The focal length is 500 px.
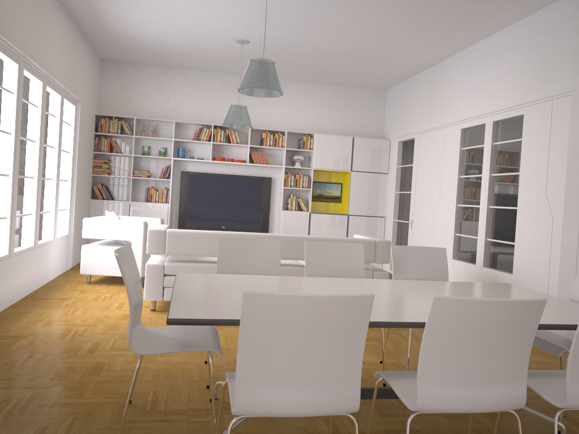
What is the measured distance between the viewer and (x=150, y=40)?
760 cm

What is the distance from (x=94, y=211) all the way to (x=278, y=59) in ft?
13.3

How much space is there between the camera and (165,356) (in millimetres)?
3784

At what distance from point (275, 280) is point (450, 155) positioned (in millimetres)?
4933

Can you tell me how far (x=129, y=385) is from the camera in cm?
318

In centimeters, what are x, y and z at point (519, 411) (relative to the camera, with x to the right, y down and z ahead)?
(132, 117, 287)

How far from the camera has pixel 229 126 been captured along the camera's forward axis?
24.7ft

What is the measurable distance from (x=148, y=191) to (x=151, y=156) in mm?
616

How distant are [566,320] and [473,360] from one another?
35.4 inches

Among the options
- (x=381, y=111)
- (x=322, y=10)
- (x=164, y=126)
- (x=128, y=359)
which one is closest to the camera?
(x=128, y=359)

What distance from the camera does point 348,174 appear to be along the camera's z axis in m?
9.58

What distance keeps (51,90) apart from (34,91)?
0.58 m

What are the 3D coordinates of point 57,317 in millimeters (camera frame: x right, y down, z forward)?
(-2160, 1039, 4676)

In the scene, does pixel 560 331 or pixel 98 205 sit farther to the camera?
pixel 98 205

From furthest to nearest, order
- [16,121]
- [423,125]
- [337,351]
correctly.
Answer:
[423,125] → [16,121] → [337,351]

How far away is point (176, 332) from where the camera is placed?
2770 millimetres

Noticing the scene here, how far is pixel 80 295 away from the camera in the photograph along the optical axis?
5.69 meters

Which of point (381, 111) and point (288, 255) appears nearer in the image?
point (288, 255)

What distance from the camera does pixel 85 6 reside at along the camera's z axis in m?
6.32

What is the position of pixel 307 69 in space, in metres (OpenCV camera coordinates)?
(0.31, -2.38, 8.72)

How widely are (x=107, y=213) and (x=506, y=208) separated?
5026 millimetres

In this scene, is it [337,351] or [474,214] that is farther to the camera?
[474,214]

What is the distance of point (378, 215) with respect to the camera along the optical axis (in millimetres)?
9544
